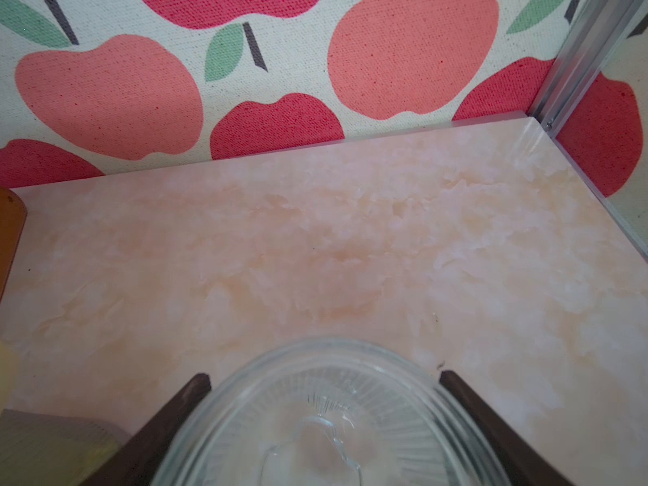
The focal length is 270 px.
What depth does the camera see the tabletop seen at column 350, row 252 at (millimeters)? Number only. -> 263
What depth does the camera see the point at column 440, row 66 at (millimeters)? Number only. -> 332
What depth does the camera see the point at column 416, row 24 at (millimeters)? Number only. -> 293
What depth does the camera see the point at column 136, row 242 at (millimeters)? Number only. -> 291
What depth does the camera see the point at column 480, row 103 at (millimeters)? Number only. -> 375
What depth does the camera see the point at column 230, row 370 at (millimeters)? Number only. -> 219
